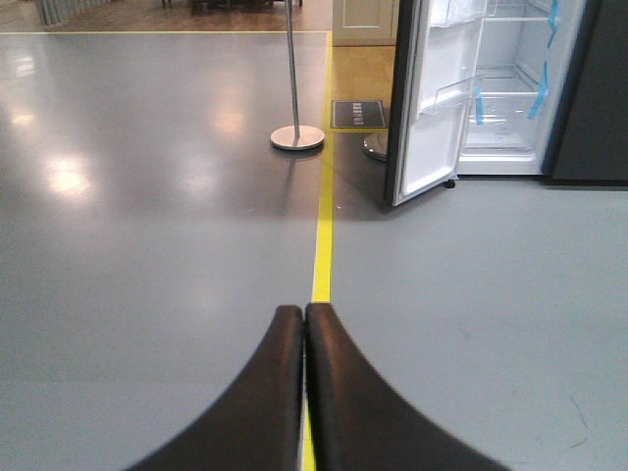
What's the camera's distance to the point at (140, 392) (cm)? 118.9 cm
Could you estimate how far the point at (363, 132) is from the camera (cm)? 253.6 cm
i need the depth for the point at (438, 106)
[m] 1.628 m
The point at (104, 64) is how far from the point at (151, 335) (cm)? 320.5 cm
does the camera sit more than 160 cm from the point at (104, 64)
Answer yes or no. Yes
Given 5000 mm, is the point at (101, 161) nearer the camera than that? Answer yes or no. Yes
